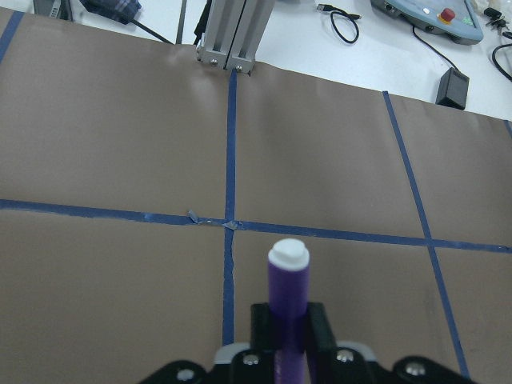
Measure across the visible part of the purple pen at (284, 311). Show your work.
True size ≈ 1.4 cm
Edges: (270, 311), (305, 311)
Size in the image = 305 - 270 = 35 px
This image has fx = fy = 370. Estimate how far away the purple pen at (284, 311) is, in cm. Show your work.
Distance from the camera = focal length * true size / size in the image = 370 * 1.4 / 35 = 14.8 cm
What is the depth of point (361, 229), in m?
0.41
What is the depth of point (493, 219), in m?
0.47
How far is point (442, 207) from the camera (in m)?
0.46
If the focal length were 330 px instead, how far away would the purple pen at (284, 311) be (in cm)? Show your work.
Distance from the camera = focal length * true size / size in the image = 330 * 1.4 / 35 = 13.2 cm
